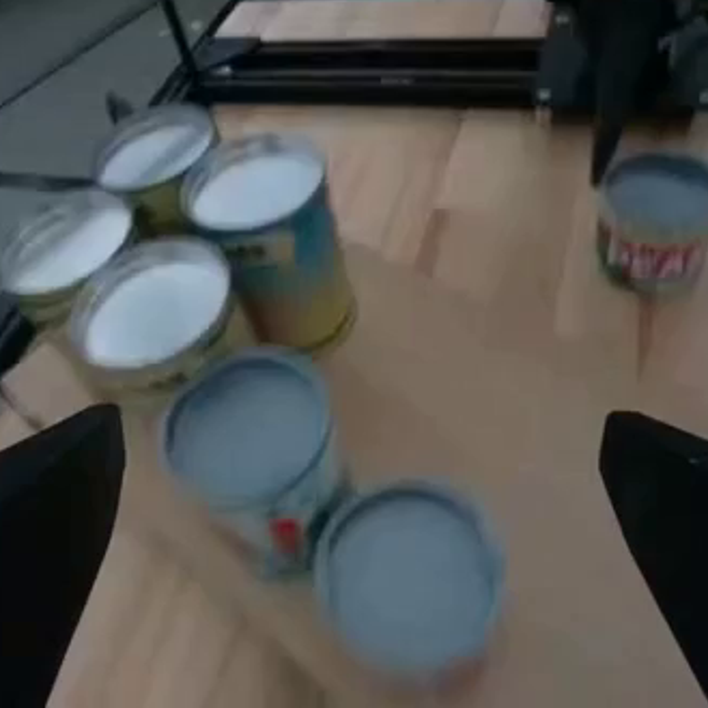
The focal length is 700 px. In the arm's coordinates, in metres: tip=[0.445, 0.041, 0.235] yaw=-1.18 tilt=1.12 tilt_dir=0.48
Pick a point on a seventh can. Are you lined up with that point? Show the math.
Seventh can: pixel (659, 222)
Going straight down, the gripper lands: below the picture
Gap right in the picture ≈ 0.145 m
Gap up in the picture ≈ 0.233 m
Picture right, in the arm's axes = (cos(yaw), sin(yaw)) = (cos(-1.18), sin(-1.18)) = (0.381, -0.925)
Picture up, in the arm's axes = (-sin(yaw), cos(yaw)) = (0.925, 0.381)
Move = gap right × picture right + gap up × picture up = 0.145 × (0.381, -0.925) + 0.233 × (0.925, 0.381) = (0.271, -0.045) m
New position = tip + move = (0.445, 0.041) + (0.271, -0.045) = (0.716, -0.004) m
Length of the move = √(0.271² + (-0.045)²) = 0.275 m
Lined up (within 0.02 m)? 0.275 ≥ 0.02, so no
